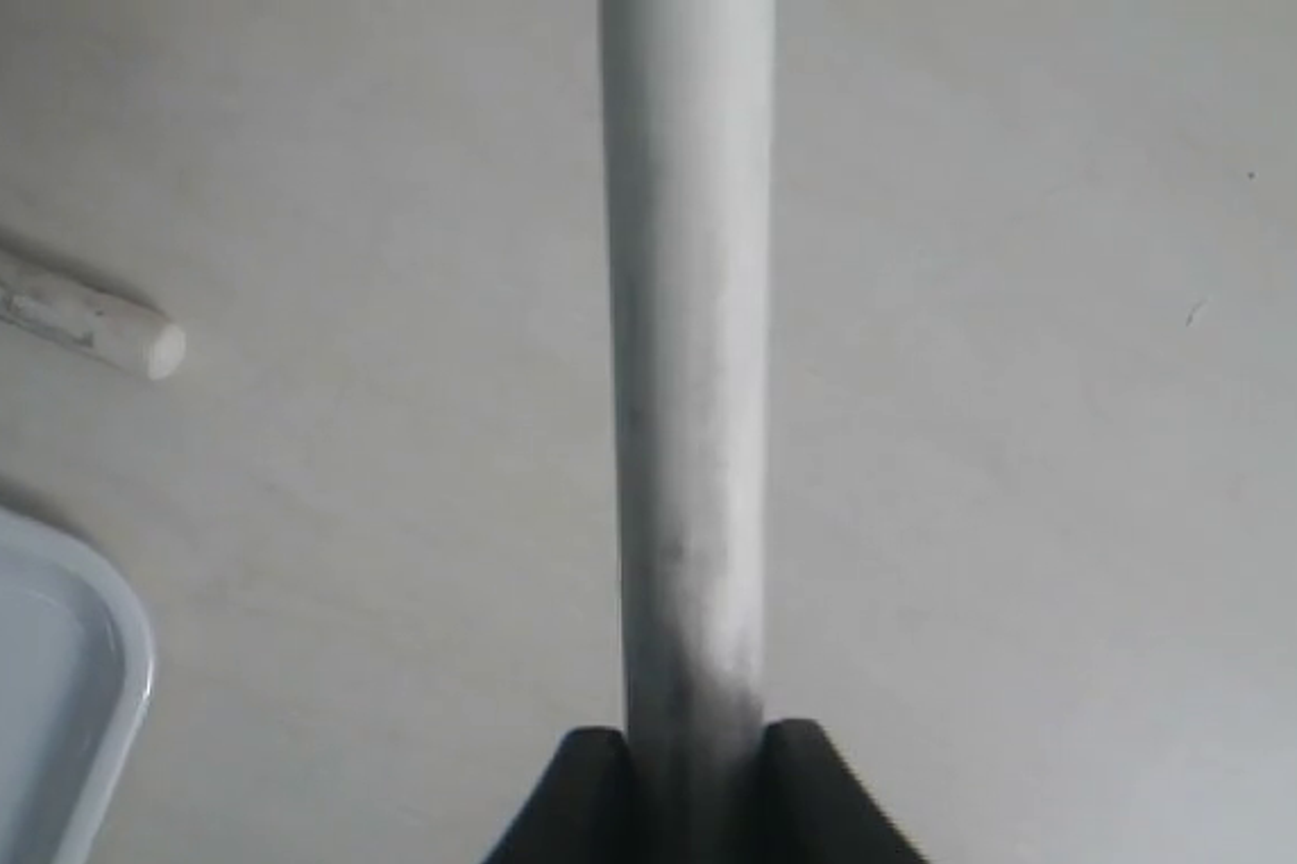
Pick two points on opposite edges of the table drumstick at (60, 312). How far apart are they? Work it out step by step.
True size ≈ 1.4 cm
Edge pixels: (50, 338), (75, 280)
Size in pixels = √((75 - 50)² + (338 - 280)²) = 63 px
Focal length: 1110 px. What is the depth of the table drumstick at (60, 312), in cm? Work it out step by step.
Depth = focal length × true size / size in pixels = 1110 × 1.4 / 63 = 24.7 cm
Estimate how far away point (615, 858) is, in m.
0.097
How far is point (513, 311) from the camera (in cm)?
26.8
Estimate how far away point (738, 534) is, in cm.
9.8
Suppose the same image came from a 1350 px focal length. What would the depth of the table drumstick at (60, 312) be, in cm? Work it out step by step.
Depth = focal length × true size / size in pixels = 1350 × 1.4 / 63 = 30.0 cm
